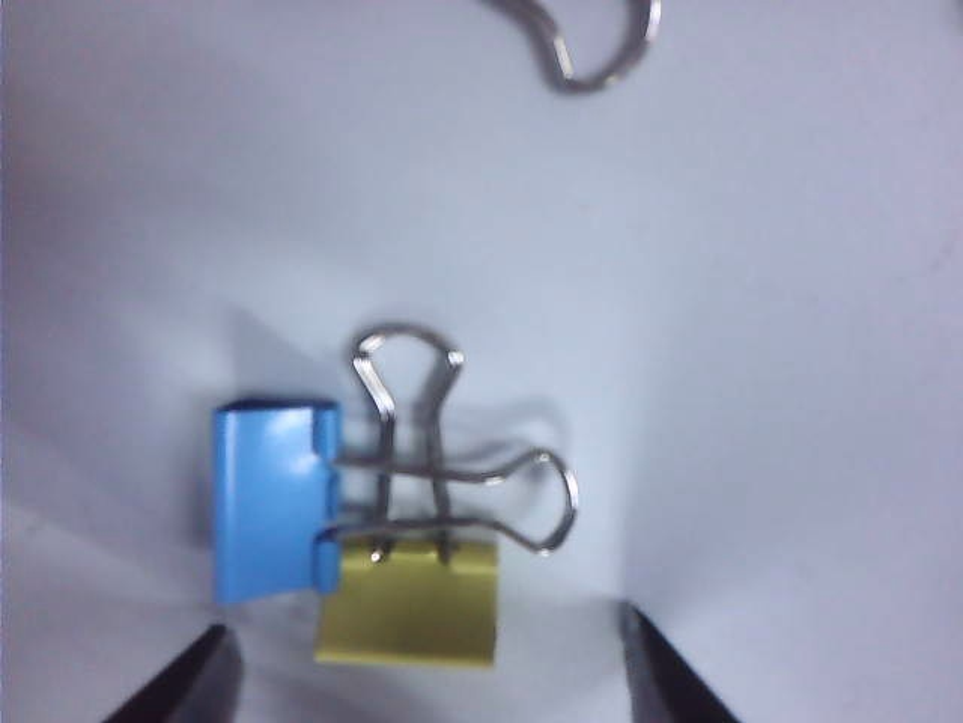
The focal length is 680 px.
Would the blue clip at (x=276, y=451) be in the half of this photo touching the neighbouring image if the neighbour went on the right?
No.
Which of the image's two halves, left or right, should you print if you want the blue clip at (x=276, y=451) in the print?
Left.
